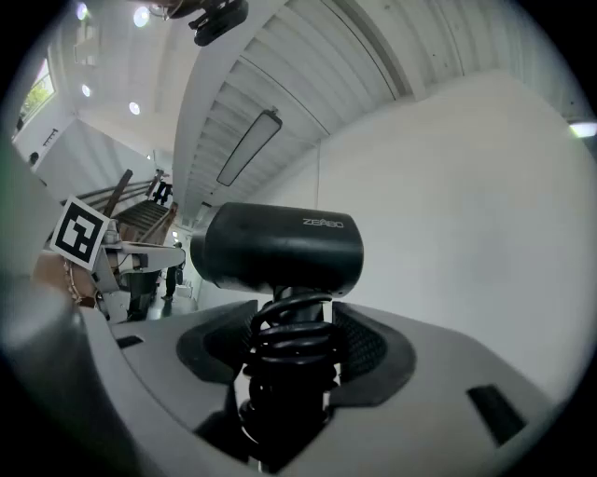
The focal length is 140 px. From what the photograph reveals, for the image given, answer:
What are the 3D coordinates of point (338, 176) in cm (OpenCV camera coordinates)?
(28.9, -44.4, 97.7)

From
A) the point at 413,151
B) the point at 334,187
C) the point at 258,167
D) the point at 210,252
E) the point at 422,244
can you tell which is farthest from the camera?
the point at 258,167

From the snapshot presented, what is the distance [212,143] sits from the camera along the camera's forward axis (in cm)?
143.8

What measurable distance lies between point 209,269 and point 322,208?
3.174 ft

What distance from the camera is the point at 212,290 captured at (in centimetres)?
247.6

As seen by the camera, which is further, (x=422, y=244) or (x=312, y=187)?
(x=312, y=187)

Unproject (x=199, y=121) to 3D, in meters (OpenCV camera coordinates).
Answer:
(-1.107, -1.278, 1.106)

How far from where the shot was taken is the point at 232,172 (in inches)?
56.41

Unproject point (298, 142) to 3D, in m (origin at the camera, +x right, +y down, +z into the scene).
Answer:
(-0.010, -1.062, 1.411)

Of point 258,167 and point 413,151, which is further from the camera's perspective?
point 258,167

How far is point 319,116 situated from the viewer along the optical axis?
1108 millimetres

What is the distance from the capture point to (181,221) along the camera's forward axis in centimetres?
383.6

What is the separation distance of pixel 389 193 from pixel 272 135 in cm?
96.7

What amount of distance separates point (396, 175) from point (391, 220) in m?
0.27

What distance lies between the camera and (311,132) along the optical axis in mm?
1284

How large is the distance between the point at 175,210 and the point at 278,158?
277.5cm

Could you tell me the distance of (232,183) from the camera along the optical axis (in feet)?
7.26

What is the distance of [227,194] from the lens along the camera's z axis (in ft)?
8.25

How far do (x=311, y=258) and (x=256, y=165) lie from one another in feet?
6.80

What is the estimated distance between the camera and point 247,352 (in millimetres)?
72

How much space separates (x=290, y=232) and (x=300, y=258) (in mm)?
18

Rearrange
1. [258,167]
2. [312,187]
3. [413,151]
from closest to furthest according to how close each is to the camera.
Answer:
[413,151]
[312,187]
[258,167]

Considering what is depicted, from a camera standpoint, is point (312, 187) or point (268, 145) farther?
point (268, 145)
